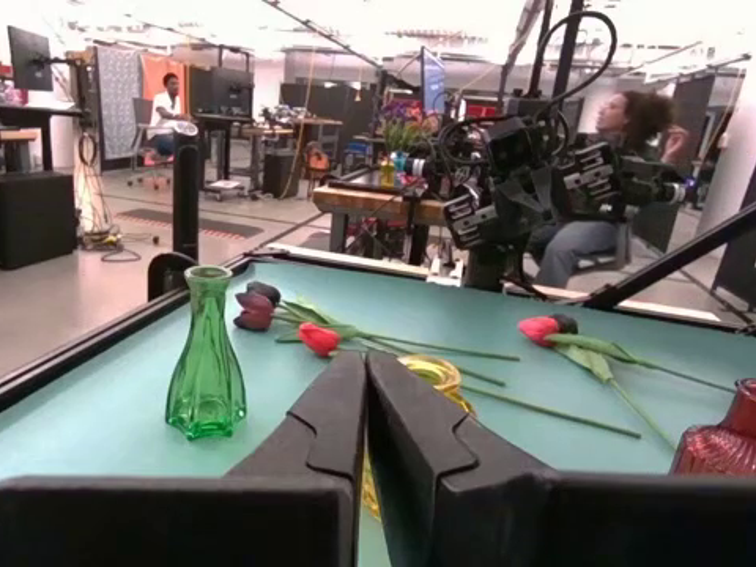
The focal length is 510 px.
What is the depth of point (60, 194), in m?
3.478
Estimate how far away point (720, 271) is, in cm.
378.3
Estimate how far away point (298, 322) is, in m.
0.622
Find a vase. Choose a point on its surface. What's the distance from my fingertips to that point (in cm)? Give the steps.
Where the fingertips would meet: pixel (368, 376), depth ≈ 11.0 cm
Vase: pixel (208, 408), depth ≈ 40.6 cm
Forward = object depth − fingertip depth = 40.6 − 11.0 = 29.6 cm
Right of the fingertips ≈ -10.0 cm
Down from the fingertips ≈ 7.7 cm
Distance = √(forward² + right² + down²) = √(29.6² + (-10.0)² + 7.7²) = 32.2 cm
